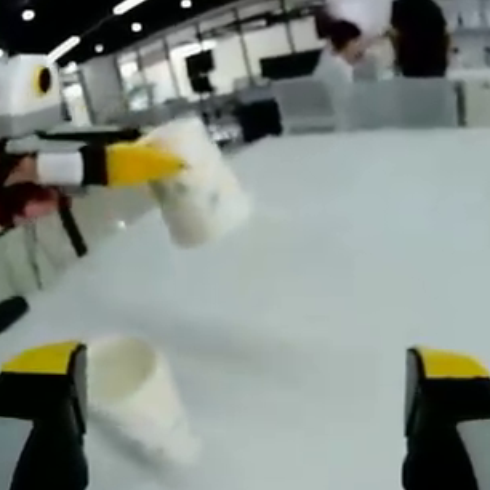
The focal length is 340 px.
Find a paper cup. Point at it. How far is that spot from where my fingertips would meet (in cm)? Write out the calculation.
Where the fingertips would meet: pixel (271, 340), depth ≈ 12.8 cm
Paper cup: pixel (202, 202), depth ≈ 23.9 cm
Forward = object depth - fingertip depth = 23.9 - 12.8 = 11.1 cm
Right of the fingertips ≈ -4.0 cm
Down from the fingertips ≈ -5.4 cm
Distance = sqrt(forward^2 + right^2 + down^2) = sqrt(11.1^2 + (-4.0)^2 + (-5.4)^2) = 13.0 cm
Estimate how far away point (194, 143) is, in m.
0.234
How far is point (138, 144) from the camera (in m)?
0.226
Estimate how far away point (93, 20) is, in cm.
468.4
